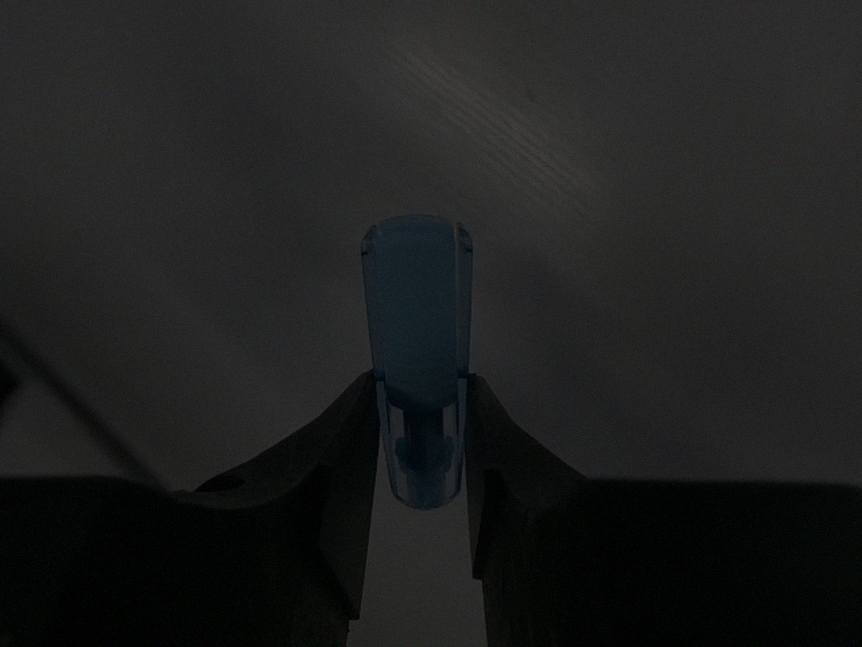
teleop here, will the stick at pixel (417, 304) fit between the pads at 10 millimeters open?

No.

